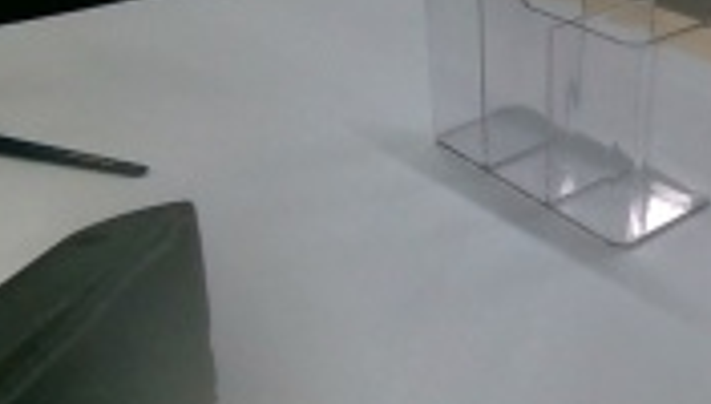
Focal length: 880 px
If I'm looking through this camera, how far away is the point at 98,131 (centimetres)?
Maybe 46 centimetres.
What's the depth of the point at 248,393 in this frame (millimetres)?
About 286 millimetres.
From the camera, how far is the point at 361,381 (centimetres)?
That's 28 centimetres.
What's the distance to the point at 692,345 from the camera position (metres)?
It's 0.28 metres away.
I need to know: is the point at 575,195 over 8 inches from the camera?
yep
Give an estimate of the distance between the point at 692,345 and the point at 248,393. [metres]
About 0.14 metres.
